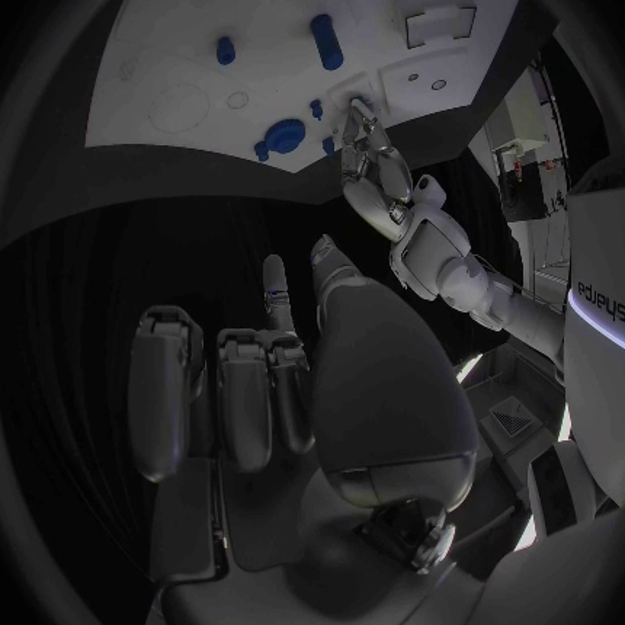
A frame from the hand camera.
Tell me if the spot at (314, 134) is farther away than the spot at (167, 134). Yes
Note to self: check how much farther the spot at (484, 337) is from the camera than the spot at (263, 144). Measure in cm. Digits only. 84.8
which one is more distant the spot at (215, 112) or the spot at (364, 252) spot at (364, 252)
